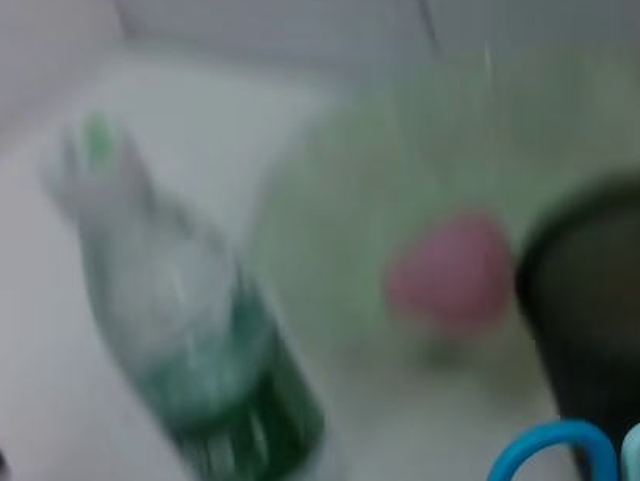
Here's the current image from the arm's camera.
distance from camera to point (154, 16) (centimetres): 82
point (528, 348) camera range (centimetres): 44
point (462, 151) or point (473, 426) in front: point (473, 426)
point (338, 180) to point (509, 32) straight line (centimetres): 13
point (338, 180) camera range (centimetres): 53
